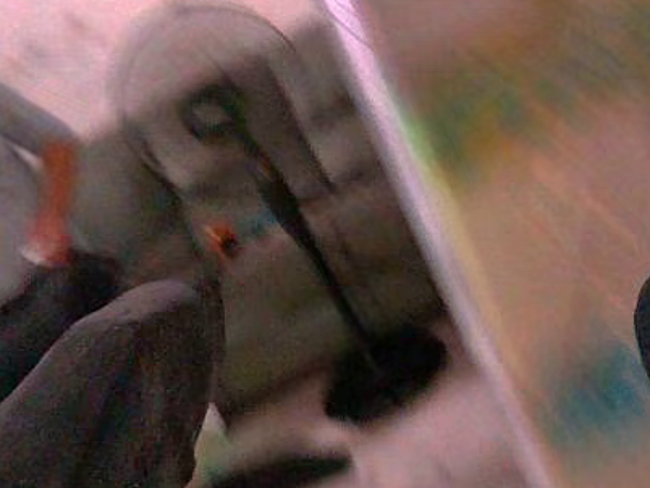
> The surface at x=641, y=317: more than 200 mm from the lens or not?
no
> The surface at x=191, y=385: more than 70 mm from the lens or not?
yes
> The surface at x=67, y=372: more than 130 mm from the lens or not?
no
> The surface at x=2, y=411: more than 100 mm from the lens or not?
no
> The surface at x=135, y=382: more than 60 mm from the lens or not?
yes
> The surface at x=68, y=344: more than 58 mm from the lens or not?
yes
